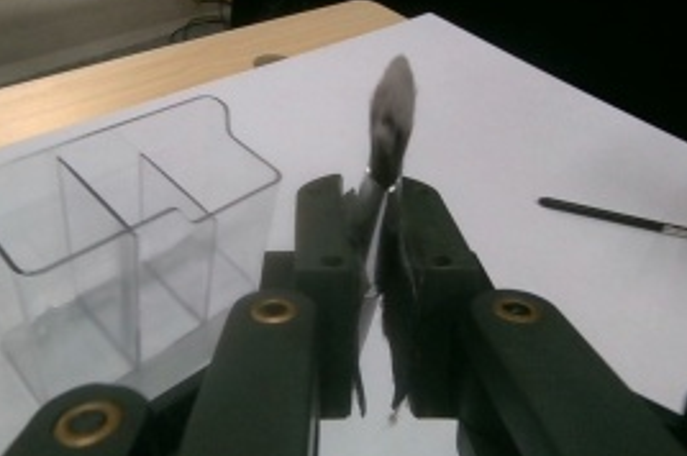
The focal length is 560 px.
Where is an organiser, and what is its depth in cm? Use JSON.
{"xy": [116, 221], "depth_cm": 21.8}
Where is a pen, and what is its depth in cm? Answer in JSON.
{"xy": [667, 229], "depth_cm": 44.2}
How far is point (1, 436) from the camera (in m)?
0.238
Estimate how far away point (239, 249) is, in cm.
28.0
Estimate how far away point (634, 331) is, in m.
0.357
